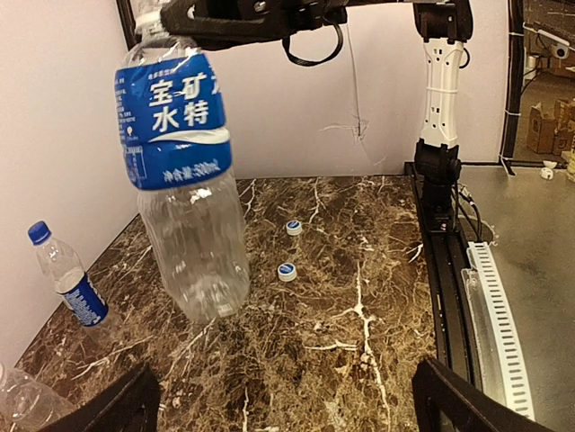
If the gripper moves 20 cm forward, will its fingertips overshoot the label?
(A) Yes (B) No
(A) Yes
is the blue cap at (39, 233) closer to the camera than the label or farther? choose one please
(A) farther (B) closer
(A) farther
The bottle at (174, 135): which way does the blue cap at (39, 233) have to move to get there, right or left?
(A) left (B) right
(B) right
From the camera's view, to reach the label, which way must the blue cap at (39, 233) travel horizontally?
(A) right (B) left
(A) right
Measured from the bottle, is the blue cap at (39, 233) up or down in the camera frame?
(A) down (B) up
(A) down
